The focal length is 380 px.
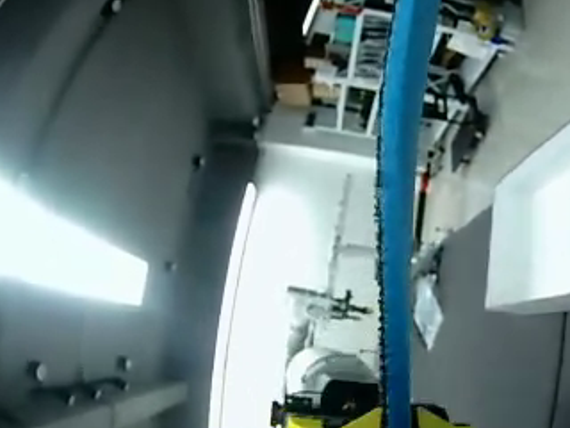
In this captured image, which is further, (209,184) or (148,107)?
(209,184)

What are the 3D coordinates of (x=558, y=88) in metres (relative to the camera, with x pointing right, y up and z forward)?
(1.695, 0.928, 1.923)

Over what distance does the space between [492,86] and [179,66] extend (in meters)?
3.44

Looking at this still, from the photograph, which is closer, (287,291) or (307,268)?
(287,291)

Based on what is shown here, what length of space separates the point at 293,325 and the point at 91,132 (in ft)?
8.32

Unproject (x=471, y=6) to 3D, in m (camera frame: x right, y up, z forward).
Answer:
(1.449, 1.929, 2.708)

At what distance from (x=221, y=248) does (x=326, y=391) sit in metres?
5.06

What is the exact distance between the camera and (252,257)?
517.4 cm

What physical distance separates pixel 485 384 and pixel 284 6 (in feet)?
16.87

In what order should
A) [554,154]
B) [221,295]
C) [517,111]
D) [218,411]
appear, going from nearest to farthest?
[554,154]
[517,111]
[218,411]
[221,295]

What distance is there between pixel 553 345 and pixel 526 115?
2.48 metres

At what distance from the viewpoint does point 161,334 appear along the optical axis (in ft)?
15.43

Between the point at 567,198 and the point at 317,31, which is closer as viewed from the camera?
the point at 567,198

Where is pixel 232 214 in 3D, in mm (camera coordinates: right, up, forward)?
(-751, 2, 5359)

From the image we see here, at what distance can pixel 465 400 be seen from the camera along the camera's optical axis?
0.89m

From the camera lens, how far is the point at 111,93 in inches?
122.62

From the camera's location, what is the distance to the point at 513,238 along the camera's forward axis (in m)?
0.71

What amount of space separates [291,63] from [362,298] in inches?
129.94

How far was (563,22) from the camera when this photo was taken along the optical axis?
189.6 cm

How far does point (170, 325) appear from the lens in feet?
16.40

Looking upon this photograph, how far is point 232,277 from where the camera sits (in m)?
5.01

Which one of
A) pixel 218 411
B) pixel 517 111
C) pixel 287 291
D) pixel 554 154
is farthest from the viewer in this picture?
pixel 218 411

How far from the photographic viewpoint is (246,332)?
490.2cm
